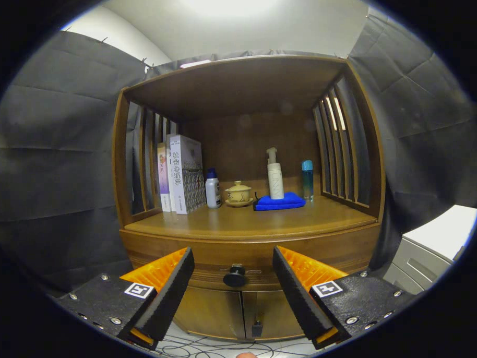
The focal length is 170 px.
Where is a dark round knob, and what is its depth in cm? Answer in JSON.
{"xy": [233, 278], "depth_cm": 22.4}
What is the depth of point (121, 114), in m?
0.31
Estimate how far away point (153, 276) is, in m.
0.09
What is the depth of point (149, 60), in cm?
109.1
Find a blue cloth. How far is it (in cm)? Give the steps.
Pixel: (291, 202)
Edge pixels: (256, 203), (303, 199)
Size in pixels = √((303 − 256)² + (203 − 199)²) = 47 px
Physical size ≈ 12.9 cm
Depth = focal length × physical size ÷ size in pixels = 170 × 12.9 ÷ 47 = 46.7 cm
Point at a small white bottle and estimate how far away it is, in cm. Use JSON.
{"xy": [212, 186], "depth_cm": 50.0}
